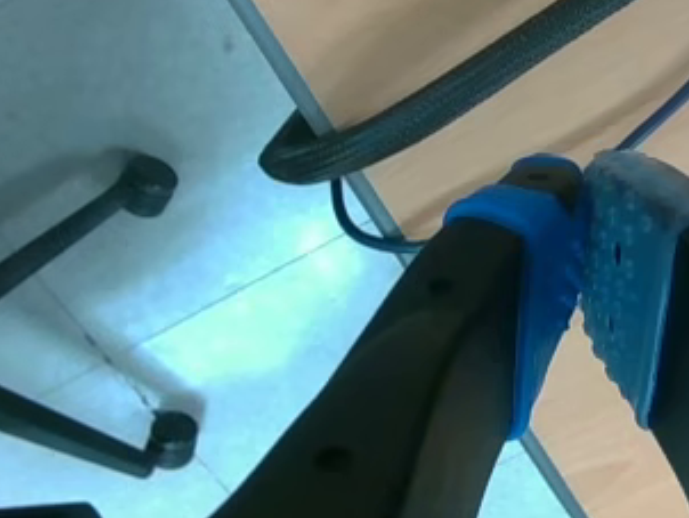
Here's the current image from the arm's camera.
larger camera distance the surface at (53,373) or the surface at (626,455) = the surface at (53,373)
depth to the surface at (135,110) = 1.1 metres
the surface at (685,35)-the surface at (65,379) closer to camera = the surface at (685,35)
